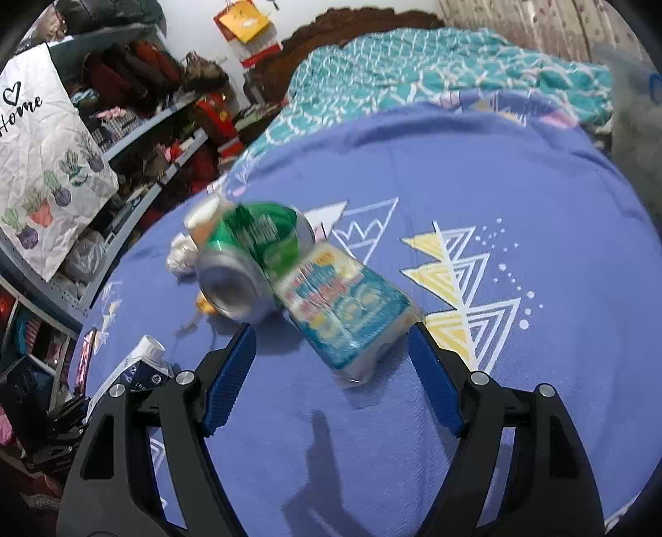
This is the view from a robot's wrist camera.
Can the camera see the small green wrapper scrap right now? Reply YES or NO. NO
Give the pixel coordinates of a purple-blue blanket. (517, 174)
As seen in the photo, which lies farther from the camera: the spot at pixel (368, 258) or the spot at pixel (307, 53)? the spot at pixel (307, 53)
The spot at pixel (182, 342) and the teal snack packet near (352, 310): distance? 21.9 centimeters
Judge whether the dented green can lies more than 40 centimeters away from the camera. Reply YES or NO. NO
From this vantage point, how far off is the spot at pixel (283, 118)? 86.5 centimeters
